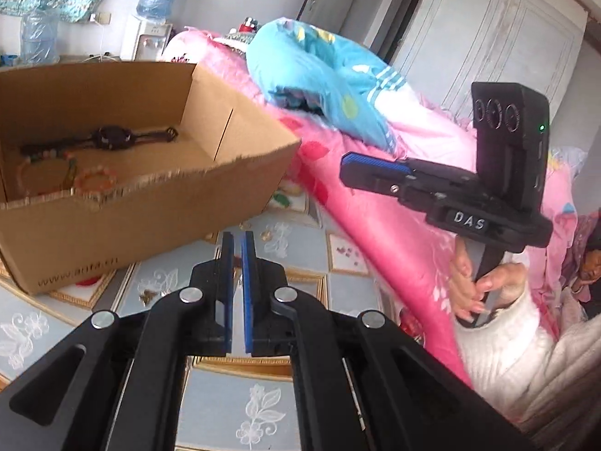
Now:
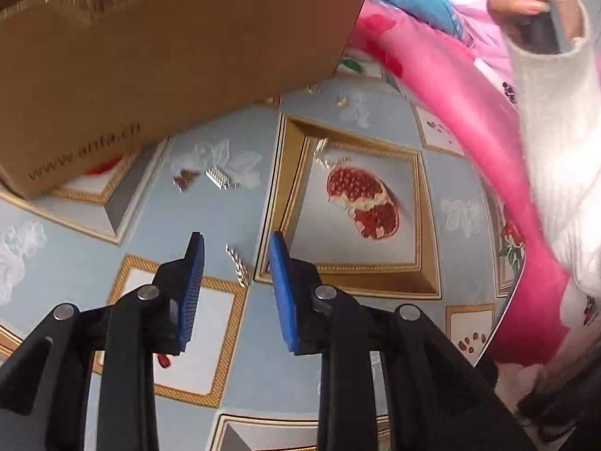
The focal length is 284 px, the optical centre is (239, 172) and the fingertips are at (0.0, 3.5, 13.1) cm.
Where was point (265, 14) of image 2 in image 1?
[211, 189]
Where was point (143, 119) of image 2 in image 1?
[120, 254]
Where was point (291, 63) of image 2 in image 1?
[228, 212]
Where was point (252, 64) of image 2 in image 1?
[199, 218]
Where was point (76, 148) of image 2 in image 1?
[73, 270]
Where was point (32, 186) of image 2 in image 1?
[37, 289]
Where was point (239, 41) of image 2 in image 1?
[191, 207]
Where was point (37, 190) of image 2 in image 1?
[40, 291]
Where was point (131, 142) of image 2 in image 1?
[110, 267]
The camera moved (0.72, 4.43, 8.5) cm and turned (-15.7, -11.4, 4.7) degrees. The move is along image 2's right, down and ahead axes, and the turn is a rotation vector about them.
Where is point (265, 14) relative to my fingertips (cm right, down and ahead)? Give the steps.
Match in image 1: (211, 189)
Lens distortion: too large to triangulate
Estimated depth ≈ 15.3 cm
Right of the camera ≈ 1.6 cm
Down from the camera ≈ -9.6 cm
Offset = (right, down, depth) - fingertips = (1.6, -9.6, 15.3) - (0.0, 3.5, 13.1) = (1.6, -13.1, 2.2) cm
If I closed now, would that point be between the fingertips? no
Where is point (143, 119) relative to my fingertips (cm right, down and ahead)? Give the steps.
Match in image 1: (120, 254)
Lens distortion: too large to triangulate
Estimated depth ≈ 16.4 cm
Right of the camera ≈ -5.8 cm
Down from the camera ≈ -3.2 cm
Offset = (right, down, depth) - fingertips = (-5.8, -3.2, 16.4) - (0.0, 3.5, 13.1) = (-5.8, -6.7, 3.3) cm
If I closed now, would that point be between the fingertips? no
